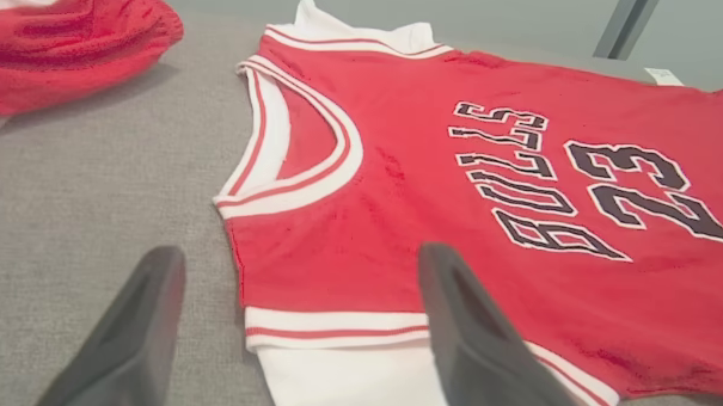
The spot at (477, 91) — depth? 17.4 inches
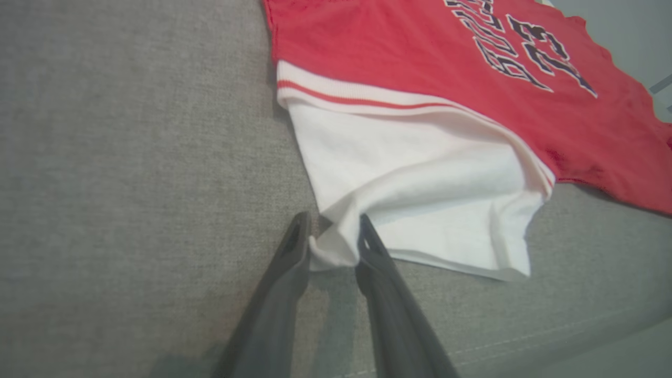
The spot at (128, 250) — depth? 3.1 inches
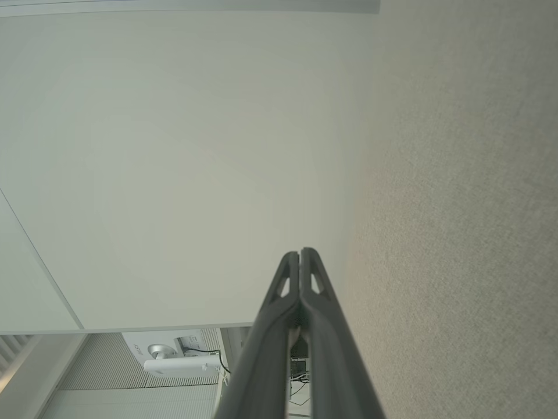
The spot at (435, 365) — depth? 8.1 inches
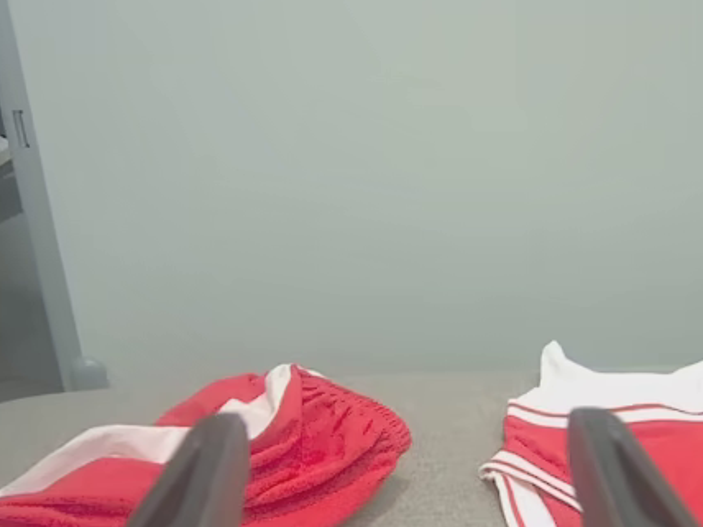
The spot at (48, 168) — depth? 32.9 inches
